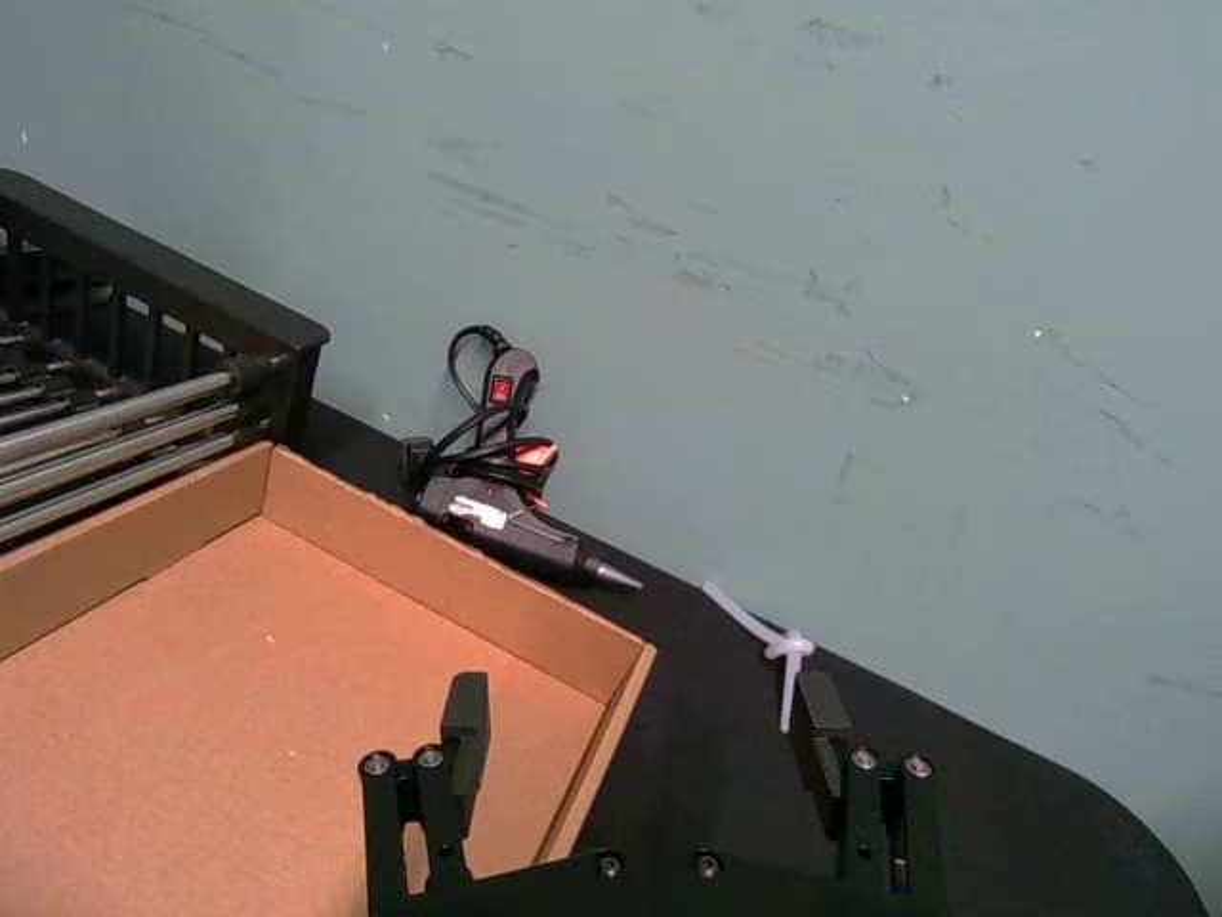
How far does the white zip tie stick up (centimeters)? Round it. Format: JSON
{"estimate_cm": 2}
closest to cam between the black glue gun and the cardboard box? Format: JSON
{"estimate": "cardboard box"}
